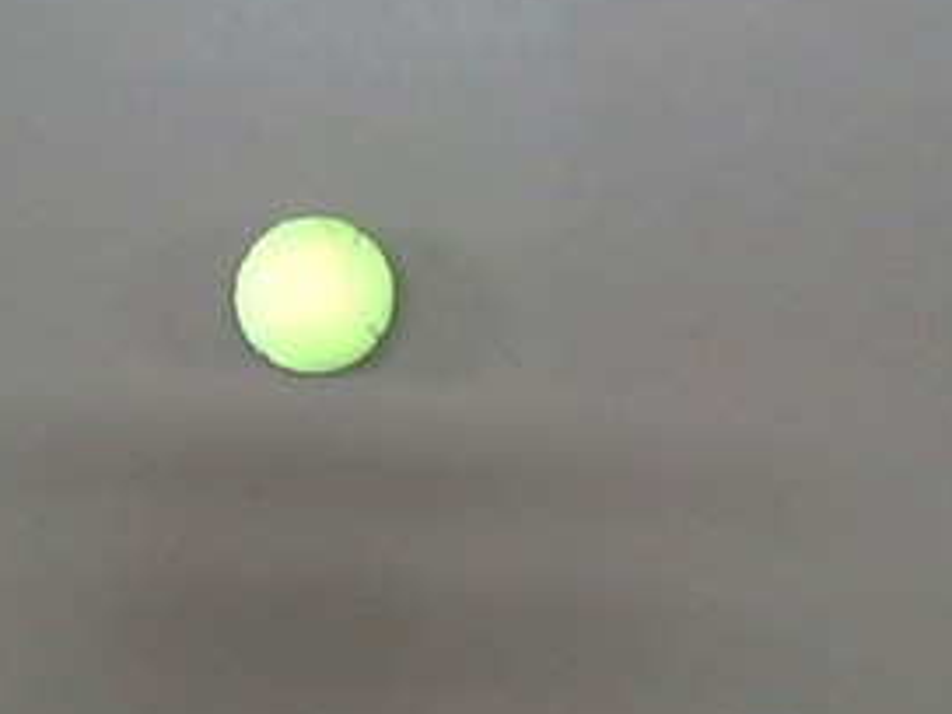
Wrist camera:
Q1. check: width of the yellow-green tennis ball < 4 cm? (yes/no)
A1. No.

